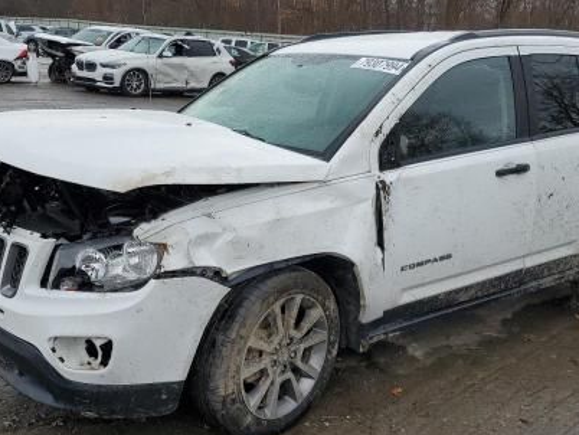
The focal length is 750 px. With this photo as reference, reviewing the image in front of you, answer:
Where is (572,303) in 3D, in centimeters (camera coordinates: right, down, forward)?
(199, 60, 522)

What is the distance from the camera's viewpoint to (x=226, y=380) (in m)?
3.17

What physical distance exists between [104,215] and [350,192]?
110 centimetres

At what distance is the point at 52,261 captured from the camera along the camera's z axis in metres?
3.05

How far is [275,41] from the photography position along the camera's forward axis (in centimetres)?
3750

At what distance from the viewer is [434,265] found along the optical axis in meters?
3.85

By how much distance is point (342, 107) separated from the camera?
3.82 m

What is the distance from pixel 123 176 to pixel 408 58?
1.79m

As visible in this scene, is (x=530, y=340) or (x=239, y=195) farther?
(x=530, y=340)

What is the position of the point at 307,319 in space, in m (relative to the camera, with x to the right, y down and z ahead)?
(0.08, 0.47, 3.44)

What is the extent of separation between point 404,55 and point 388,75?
0.21 m

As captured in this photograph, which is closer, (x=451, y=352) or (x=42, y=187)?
(x=42, y=187)

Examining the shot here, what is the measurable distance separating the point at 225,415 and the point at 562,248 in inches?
98.7

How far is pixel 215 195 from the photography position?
10.5 feet

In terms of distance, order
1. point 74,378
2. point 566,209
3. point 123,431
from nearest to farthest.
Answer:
point 74,378
point 123,431
point 566,209

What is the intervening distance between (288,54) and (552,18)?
3178cm

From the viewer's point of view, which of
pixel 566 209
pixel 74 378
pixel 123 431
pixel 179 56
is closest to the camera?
pixel 74 378

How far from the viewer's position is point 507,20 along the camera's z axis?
33972 mm

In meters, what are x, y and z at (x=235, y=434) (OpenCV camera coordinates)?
(-0.24, 0.96, 3.30)

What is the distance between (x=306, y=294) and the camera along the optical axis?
337 centimetres

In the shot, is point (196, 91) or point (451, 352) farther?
point (196, 91)

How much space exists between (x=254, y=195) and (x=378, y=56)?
131cm

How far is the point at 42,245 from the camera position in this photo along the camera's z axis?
307 cm
